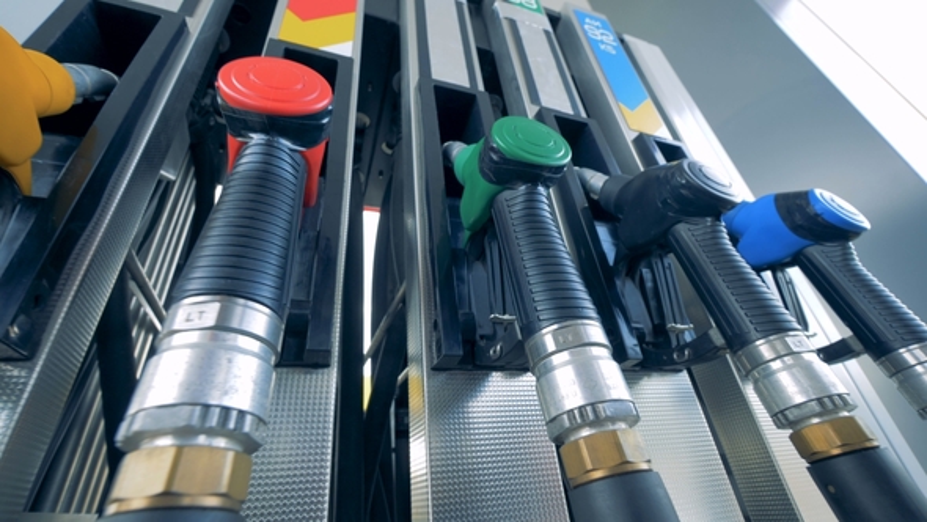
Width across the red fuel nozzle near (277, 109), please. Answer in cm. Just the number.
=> 8
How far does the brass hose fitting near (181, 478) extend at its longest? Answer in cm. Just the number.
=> 5
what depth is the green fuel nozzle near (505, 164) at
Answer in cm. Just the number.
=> 35
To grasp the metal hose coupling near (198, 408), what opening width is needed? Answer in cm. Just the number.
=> 5
